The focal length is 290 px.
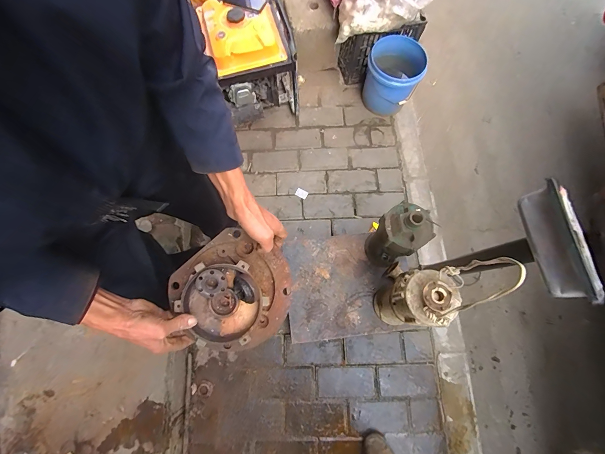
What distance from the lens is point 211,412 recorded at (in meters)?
1.168

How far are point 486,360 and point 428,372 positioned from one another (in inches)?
16.21

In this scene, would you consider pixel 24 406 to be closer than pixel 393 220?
No

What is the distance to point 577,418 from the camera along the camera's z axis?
132.8cm

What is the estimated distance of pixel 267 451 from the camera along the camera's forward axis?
1.132 metres

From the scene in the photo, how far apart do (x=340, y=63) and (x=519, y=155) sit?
3.929ft

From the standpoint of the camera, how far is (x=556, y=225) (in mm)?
552

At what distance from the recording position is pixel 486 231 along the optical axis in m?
1.620

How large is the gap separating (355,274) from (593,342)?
1.137 meters

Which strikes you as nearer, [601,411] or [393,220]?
[393,220]

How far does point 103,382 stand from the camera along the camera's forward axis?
1.066 meters

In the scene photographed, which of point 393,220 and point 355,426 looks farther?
point 355,426

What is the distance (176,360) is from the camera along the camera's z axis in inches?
44.98

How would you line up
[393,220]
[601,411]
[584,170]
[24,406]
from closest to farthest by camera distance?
[393,220]
[24,406]
[601,411]
[584,170]

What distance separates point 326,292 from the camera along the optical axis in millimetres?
1186

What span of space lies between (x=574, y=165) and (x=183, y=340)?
6.780 feet

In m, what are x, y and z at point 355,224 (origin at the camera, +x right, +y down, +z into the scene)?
(0.255, -0.014, 1.396)

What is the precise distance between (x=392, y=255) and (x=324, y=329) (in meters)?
0.400

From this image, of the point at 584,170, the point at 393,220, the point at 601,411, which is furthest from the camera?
the point at 584,170

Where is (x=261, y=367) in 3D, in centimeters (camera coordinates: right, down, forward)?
(-17.2, 58.8, 121.9)

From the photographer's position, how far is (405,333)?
4.145 feet

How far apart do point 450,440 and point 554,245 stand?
1.023 metres

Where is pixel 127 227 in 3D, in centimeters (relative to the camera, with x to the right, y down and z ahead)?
(-38.1, 0.1, 63.4)
